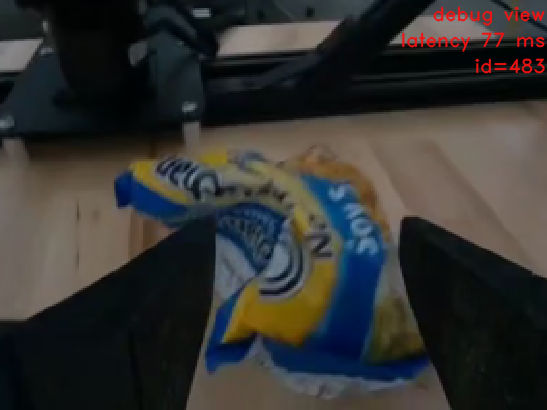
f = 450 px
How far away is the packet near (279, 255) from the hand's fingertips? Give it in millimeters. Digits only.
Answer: 33
